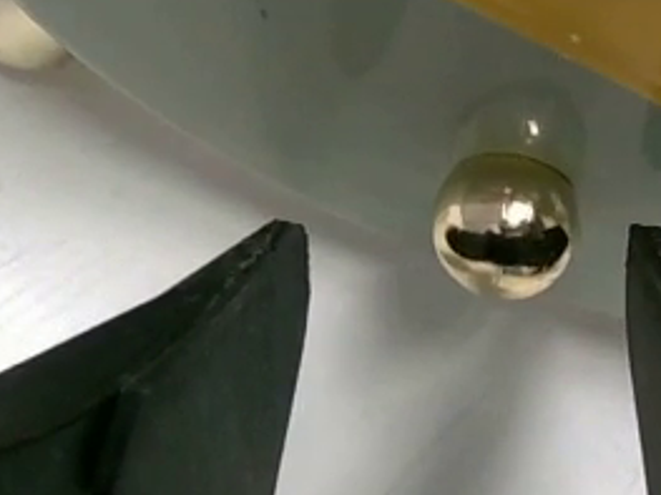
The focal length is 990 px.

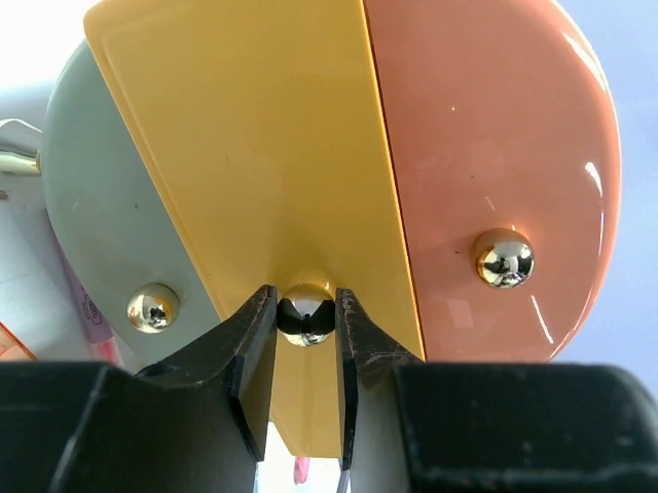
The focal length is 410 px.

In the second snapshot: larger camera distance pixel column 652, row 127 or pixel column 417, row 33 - pixel column 652, row 127
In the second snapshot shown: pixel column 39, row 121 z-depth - 0.208 meters
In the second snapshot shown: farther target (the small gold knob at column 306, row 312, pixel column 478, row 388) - the small gold knob at column 306, row 312
